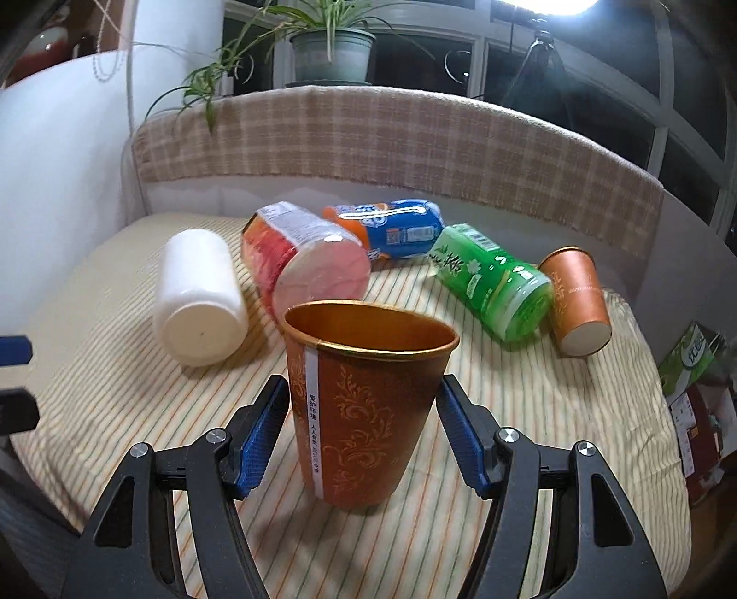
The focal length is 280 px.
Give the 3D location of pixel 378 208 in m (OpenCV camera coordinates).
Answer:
(0.015, -0.098, 0.272)

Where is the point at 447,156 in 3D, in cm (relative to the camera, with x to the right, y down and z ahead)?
(10.0, -18.0, 29.7)

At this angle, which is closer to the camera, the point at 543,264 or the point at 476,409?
the point at 476,409

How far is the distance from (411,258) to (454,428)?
0.804 feet

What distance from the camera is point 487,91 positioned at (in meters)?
0.729

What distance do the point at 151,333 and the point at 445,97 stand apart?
0.398 m

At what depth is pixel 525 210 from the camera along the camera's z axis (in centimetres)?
30.8

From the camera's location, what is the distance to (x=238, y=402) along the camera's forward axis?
6.58 inches

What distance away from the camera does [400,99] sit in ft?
0.878

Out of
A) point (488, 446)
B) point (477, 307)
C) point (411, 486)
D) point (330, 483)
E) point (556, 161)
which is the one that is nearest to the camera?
point (488, 446)

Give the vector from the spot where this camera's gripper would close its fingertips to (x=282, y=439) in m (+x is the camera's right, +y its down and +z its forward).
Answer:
(-0.050, 0.043, 0.022)

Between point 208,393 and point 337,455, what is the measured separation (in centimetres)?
12.3

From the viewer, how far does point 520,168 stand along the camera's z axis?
278 millimetres

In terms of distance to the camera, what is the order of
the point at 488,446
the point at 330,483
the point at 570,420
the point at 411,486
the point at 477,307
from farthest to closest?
the point at 477,307, the point at 570,420, the point at 411,486, the point at 330,483, the point at 488,446

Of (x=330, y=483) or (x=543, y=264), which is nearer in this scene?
(x=330, y=483)

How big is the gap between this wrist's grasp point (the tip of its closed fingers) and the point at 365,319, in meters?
0.031

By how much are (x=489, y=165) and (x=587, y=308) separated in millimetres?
208

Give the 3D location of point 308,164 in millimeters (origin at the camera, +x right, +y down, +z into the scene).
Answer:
(-76, -194, 349)

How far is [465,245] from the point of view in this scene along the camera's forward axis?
24.0 cm

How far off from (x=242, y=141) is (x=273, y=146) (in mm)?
56

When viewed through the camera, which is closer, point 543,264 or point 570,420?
point 570,420

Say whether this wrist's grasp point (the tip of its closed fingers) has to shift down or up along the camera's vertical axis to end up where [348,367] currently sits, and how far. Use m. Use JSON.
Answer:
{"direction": "up", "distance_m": 0.019}

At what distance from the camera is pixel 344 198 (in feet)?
1.217

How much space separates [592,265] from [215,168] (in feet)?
1.719

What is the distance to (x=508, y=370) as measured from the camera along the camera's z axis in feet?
0.654

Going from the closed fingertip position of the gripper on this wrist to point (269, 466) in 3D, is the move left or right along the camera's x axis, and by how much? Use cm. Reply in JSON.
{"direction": "left", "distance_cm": 5.5}

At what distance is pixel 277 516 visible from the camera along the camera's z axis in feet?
0.376
